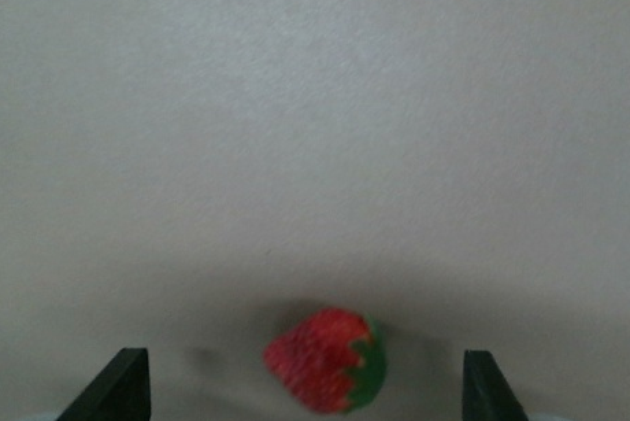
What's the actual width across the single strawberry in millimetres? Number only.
33
